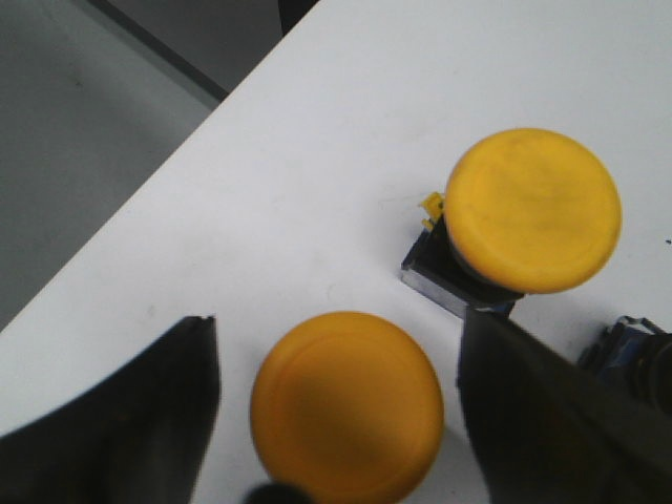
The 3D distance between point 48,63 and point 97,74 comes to eleven centimetres.
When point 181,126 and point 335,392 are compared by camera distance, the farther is point 181,126.
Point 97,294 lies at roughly eighteen centimetres from the camera.
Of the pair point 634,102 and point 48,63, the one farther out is point 48,63.
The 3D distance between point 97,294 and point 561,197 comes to fifteen centimetres.
